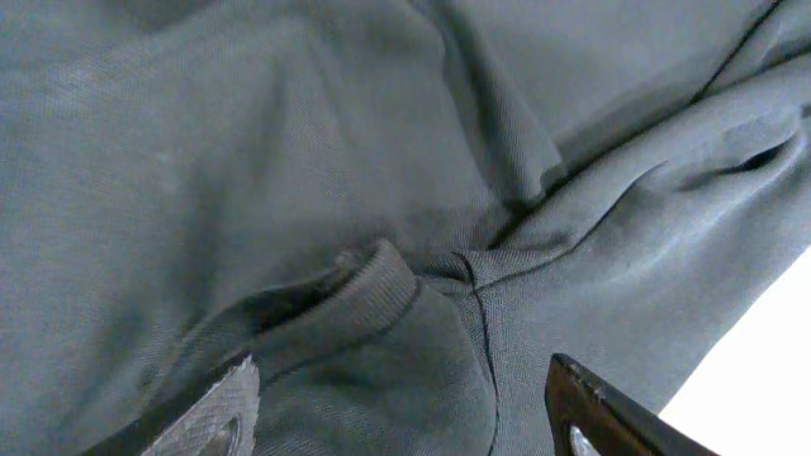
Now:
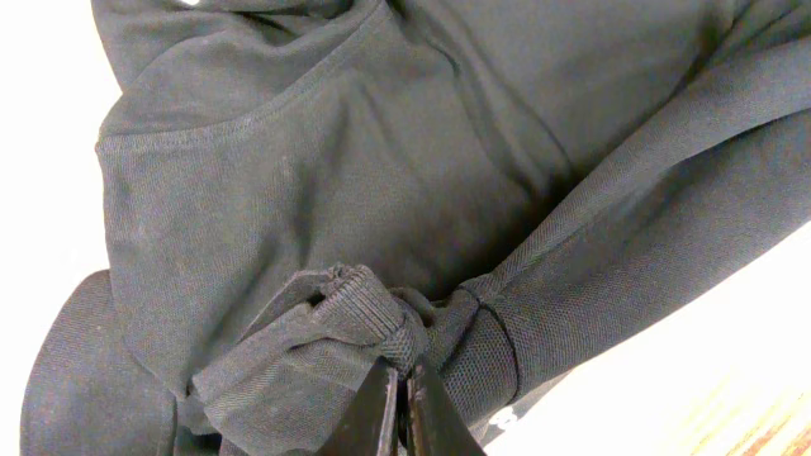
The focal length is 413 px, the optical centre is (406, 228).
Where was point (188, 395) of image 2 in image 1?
out of view
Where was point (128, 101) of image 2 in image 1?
out of view
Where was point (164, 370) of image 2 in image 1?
out of view
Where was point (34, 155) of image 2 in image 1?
out of view
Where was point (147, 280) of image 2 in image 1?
out of view
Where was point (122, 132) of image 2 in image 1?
out of view
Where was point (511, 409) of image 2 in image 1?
out of view
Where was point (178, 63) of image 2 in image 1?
out of view
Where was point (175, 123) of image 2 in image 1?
out of view
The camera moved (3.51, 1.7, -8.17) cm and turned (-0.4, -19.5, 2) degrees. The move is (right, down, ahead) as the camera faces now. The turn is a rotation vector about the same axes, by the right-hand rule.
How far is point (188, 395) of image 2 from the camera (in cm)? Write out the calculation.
Same point in image 1: out of view, so can't triangulate
Depth by eye ≈ 20.2 cm
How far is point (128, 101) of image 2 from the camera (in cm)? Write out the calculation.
Same point in image 1: out of view, so can't triangulate
Depth by eye ≈ 19.6 cm
